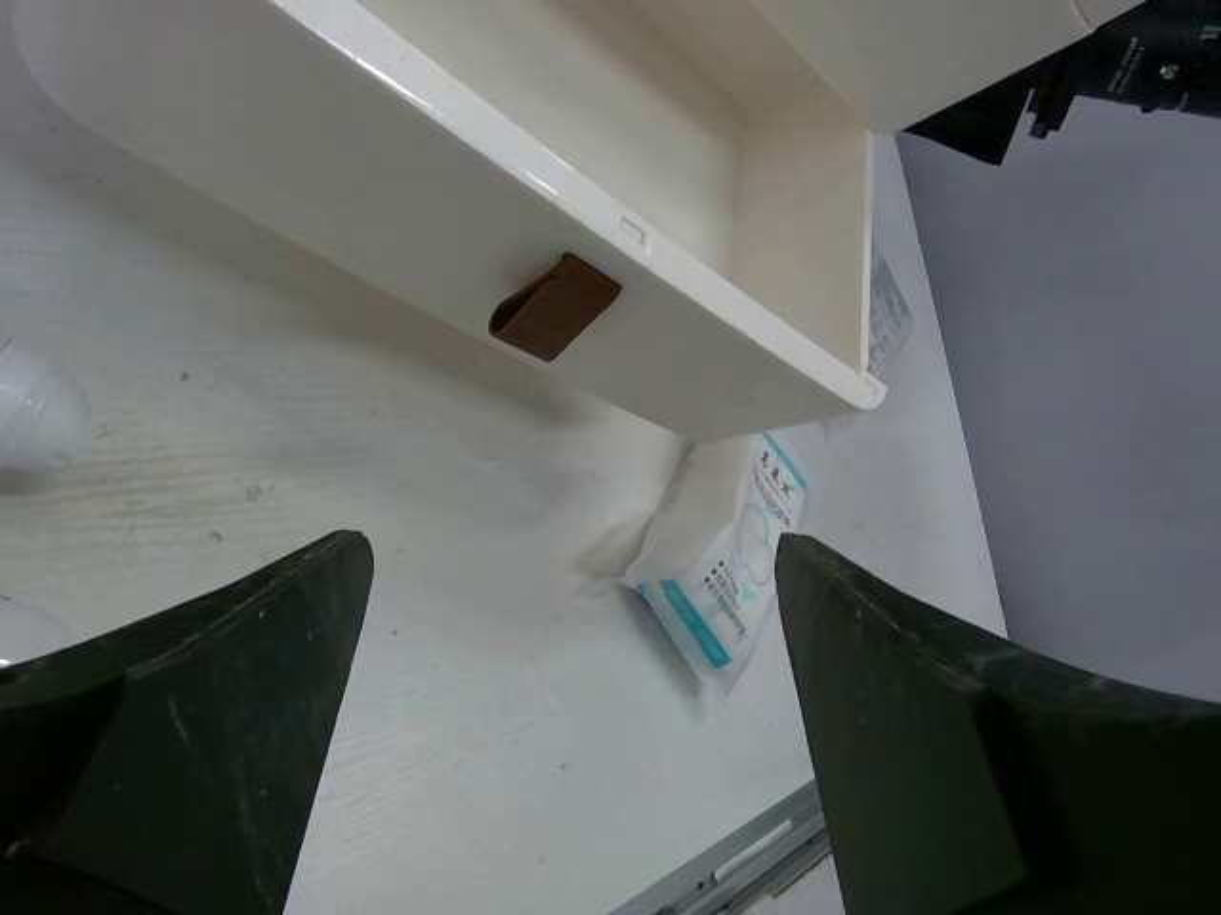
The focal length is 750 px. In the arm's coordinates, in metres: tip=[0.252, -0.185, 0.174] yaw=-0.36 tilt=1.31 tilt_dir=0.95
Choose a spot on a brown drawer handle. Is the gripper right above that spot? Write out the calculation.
Brown drawer handle: pixel (544, 315)
Where the gripper would land: (267, 615)
Gap right in the image ~ 0.021 m
Gap up in the image ~ 0.075 m
Image right, in the arm's axes = (cos(yaw), sin(yaw)) = (cos(-0.36), sin(-0.36)) = (0.936, -0.352)
Image up, in the arm's axes = (-sin(yaw), cos(yaw)) = (0.352, 0.936)
Move = gap right * image right + gap up * image up = 0.021 * (0.936, -0.352) + 0.075 * (0.352, 0.936) = (0.046, 0.063) m
Target = tip + move = (0.252, -0.185) + (0.046, 0.063) = (0.298, -0.122) m
Length of the move = sqrt(0.046**2 + 0.063**2) = 0.078 m
Lined up (within 0.02 m)? 0.078 >= 0.02, so no
